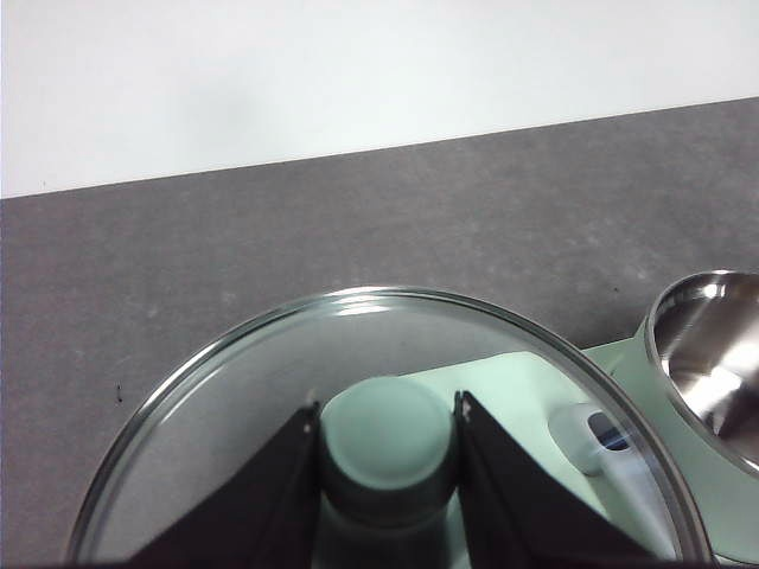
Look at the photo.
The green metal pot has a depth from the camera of 37.5 cm.
